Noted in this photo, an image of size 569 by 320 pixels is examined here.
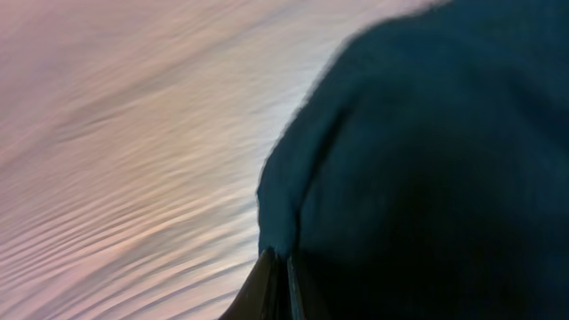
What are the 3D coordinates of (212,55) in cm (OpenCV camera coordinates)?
(-3.9, -5.8, 16.2)

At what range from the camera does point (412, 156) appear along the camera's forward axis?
0.127 meters

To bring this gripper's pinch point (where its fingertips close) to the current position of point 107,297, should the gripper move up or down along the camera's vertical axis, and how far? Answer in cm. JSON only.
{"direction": "down", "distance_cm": 5.0}

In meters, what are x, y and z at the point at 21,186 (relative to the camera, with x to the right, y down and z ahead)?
(-0.186, 0.020, 0.204)

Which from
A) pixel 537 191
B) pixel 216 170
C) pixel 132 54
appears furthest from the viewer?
pixel 132 54

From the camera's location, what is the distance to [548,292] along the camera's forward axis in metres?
0.110

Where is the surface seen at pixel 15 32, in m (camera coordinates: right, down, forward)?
(-0.200, -0.095, 0.215)

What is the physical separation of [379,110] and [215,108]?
3.39 inches

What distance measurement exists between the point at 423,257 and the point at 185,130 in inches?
5.38

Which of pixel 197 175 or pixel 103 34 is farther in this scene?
pixel 103 34

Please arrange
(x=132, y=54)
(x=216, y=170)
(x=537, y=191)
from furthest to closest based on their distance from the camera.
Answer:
1. (x=132, y=54)
2. (x=216, y=170)
3. (x=537, y=191)

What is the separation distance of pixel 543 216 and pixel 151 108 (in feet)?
0.649

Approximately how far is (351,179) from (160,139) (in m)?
0.112

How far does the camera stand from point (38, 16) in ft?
0.685

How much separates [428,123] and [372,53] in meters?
0.041

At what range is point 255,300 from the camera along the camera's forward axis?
0.060 metres

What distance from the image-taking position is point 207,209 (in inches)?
6.19

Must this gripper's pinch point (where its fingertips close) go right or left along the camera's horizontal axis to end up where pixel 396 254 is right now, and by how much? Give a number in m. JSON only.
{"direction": "right", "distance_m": 0.051}

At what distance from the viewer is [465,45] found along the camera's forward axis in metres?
0.123

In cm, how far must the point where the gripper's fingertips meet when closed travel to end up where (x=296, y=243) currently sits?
4.6

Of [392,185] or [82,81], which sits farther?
[82,81]

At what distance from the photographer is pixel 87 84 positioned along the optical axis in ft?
0.624

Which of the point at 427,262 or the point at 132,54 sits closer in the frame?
the point at 427,262

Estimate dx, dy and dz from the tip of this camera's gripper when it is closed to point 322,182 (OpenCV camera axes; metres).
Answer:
(0.020, -0.023, 0.044)

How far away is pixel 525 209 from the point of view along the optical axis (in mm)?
114

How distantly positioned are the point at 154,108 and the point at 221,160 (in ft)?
0.184

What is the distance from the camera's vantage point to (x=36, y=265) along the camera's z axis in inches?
7.67
